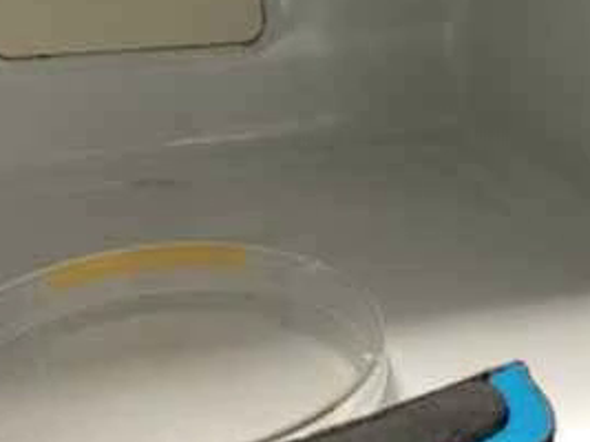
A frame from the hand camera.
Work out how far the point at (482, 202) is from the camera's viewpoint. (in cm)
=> around 35.7 cm
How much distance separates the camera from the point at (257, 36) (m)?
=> around 0.416 m
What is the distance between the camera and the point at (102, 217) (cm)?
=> around 36.5 cm
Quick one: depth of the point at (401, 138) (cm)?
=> around 43.2 cm
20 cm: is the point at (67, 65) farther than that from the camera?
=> yep
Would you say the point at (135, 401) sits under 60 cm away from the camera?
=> yep
